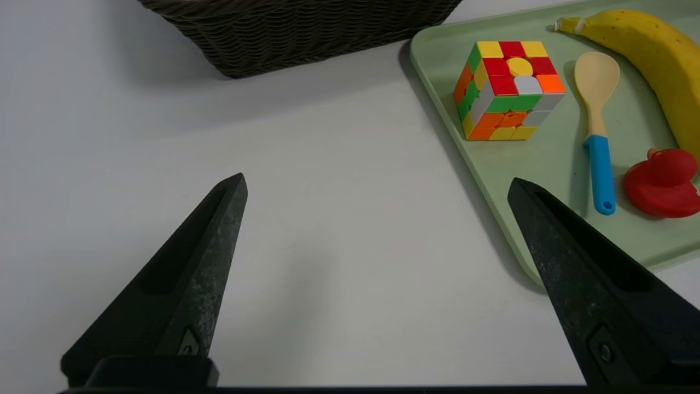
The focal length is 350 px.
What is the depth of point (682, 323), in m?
0.068
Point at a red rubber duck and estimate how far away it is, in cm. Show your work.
Pixel: (659, 189)
Opposite edges: (660, 150), (662, 217)
Size in the image = √((662 − 660)² + (217 − 150)²) = 67 px
True size ≈ 4.9 cm
Distance = focal length × true size ÷ size in the image = 350 × 4.9 ÷ 67 = 25.6 cm
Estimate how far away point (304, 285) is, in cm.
23.8
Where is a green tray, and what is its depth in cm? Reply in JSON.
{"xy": [545, 159], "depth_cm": 29.2}
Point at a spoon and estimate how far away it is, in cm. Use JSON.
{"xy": [596, 70], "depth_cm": 32.9}
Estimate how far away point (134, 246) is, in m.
0.244
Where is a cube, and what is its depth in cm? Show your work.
Pixel: (509, 86)
Opposite edges: (454, 90), (565, 90)
Size in the image = 565 − 454 = 111 px
True size ≈ 8.6 cm
Distance = focal length × true size ÷ size in the image = 350 × 8.6 ÷ 111 = 27.1 cm
